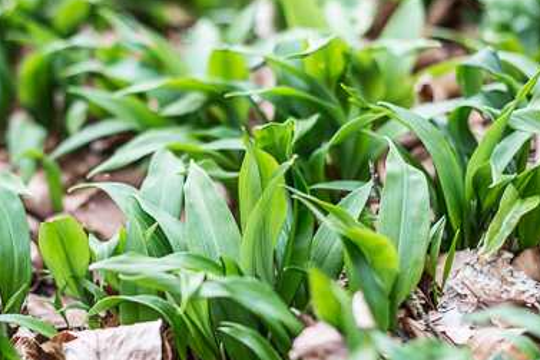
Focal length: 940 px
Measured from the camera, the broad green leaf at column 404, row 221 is 56 cm away.
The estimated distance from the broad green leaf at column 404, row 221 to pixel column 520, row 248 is 11 cm.
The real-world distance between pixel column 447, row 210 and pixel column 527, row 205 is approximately 5 cm.
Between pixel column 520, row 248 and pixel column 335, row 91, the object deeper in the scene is pixel column 335, row 91.
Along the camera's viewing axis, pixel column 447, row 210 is 61 cm out.
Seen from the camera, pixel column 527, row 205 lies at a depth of 59 cm.
